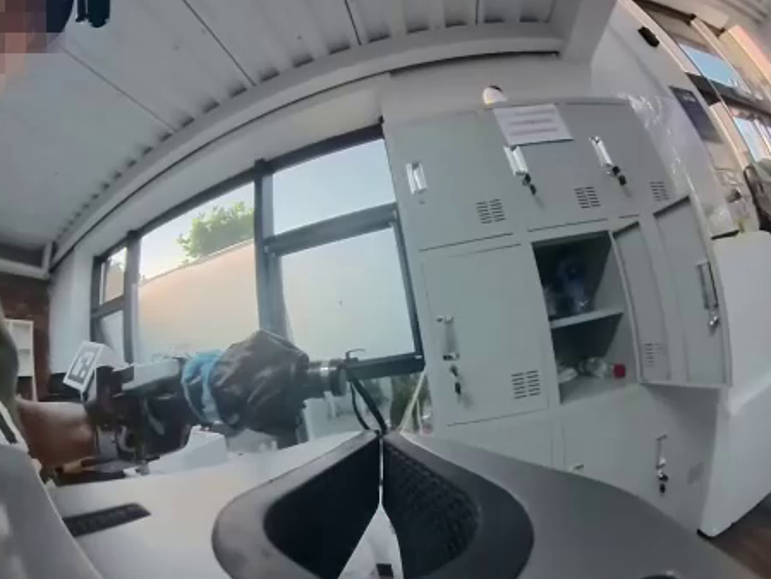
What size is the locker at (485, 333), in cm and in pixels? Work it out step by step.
Actual span ≈ 41.5 cm
Opposite edges: (475, 251), (497, 417)
Apparent span = √((497 − 475)² + (417 − 251)²) = 167 px
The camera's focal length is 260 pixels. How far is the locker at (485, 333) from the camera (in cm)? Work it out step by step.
Distance = focal length × actual span / apparent span = 260 × 41.5 / 167 = 64.6 cm
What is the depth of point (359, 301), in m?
1.42
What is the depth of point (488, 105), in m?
0.67
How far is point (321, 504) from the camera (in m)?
0.07
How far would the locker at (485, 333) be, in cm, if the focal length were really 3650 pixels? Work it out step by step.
Distance = focal length × actual span / apparent span = 3650 × 41.5 / 167 = 907.0 cm
